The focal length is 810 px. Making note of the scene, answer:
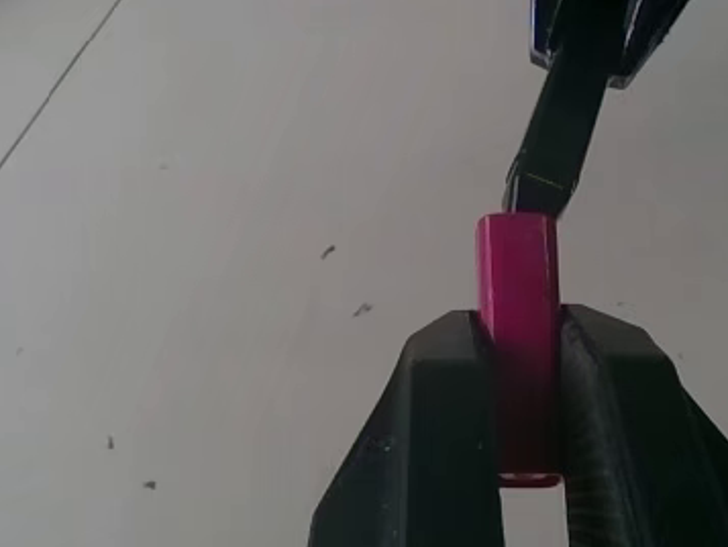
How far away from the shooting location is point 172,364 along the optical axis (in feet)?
0.782

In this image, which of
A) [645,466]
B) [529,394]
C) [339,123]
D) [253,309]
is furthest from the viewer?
[339,123]

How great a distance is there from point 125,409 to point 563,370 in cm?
16.9

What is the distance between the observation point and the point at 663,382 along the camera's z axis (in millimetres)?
74

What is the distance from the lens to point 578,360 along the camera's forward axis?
0.084 metres

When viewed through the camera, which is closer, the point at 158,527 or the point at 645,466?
the point at 645,466

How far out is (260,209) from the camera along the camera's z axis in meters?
0.277

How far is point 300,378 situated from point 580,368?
0.489ft

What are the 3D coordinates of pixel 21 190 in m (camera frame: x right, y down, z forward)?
(-0.129, -0.031, 0.316)

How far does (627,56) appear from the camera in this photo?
119 millimetres

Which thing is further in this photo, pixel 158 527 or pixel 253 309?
pixel 253 309

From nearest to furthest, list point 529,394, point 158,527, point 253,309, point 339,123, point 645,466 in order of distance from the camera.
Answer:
1. point 645,466
2. point 529,394
3. point 158,527
4. point 253,309
5. point 339,123

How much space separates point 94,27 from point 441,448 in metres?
0.383

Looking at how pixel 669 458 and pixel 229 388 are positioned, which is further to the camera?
pixel 229 388

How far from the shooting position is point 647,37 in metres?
0.118

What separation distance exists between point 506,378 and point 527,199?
0.034 metres

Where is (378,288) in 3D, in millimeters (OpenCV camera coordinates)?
(5, 5, 241)

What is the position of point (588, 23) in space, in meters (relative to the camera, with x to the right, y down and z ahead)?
(0.035, -0.039, 0.121)

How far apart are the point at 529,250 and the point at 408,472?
4.1cm

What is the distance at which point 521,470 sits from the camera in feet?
0.288

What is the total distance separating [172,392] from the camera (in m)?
0.231

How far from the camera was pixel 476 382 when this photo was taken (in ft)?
0.246

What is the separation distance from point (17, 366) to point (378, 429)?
207 mm
